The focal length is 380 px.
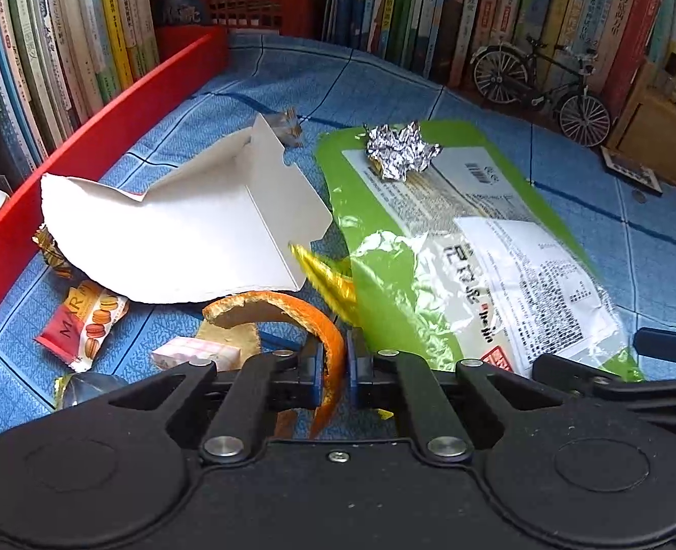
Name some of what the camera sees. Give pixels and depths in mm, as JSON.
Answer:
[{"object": "orange peel", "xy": [290, 313], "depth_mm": 146}]

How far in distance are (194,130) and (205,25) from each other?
179mm

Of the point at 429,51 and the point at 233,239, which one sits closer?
the point at 233,239

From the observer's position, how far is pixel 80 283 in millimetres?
205

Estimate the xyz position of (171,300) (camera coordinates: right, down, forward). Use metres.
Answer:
(-0.101, 0.017, 0.216)

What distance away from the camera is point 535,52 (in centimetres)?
31.0

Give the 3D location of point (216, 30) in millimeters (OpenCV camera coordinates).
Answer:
(-141, -277, 355)

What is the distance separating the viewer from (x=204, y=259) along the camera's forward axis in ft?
0.773

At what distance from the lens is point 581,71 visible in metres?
0.293

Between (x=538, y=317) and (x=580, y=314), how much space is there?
33mm

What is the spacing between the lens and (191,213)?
256mm

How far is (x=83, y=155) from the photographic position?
25.4 centimetres

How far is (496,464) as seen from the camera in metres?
0.055

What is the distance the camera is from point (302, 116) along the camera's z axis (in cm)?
33.2

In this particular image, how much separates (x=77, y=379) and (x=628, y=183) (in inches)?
19.86

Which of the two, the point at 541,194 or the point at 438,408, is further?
the point at 541,194

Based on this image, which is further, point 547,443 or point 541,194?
point 541,194

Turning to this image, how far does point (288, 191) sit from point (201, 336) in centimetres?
10.1
